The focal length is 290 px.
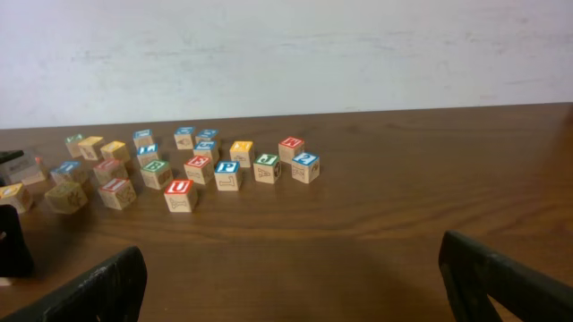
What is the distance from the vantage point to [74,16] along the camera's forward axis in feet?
1.75

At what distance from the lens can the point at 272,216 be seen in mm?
356

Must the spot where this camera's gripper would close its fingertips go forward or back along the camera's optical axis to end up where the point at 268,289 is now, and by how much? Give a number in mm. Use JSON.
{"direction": "forward", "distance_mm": 178}

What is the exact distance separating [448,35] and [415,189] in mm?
336

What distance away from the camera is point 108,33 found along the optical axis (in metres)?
0.55

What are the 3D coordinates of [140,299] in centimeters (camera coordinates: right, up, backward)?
(-4.4, -4.2, -8.8)

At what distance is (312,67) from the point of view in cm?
57.1

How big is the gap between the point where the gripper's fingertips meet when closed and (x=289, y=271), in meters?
0.21

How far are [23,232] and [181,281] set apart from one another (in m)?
0.24

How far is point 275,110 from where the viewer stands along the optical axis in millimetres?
620

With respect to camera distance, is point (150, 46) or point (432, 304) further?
point (150, 46)

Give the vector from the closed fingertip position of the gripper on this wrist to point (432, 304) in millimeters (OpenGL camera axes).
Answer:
(129, -91, -154)

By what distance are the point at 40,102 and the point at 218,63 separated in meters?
0.41

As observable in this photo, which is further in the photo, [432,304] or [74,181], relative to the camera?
[74,181]

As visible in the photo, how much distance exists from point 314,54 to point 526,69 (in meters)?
0.42

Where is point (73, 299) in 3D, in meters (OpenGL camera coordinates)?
(-0.047, -0.031, -0.064)

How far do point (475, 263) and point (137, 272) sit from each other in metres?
0.09

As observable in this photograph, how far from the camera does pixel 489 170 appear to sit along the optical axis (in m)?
0.41

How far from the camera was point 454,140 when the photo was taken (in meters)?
0.49

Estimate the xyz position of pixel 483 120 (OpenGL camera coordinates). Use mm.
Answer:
(380, 74, -546)

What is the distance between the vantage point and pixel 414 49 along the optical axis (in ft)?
1.80

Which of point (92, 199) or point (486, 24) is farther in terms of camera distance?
point (486, 24)

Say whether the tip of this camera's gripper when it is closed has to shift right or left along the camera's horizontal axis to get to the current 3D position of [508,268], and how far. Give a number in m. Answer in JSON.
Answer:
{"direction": "right", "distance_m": 0.053}

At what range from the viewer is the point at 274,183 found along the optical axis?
414mm

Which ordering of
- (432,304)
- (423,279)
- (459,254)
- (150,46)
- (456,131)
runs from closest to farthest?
(459,254) < (432,304) < (423,279) < (456,131) < (150,46)

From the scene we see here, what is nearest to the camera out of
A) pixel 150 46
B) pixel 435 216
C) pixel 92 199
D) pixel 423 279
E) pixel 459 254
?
pixel 459 254

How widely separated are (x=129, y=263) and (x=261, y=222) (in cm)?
27.2
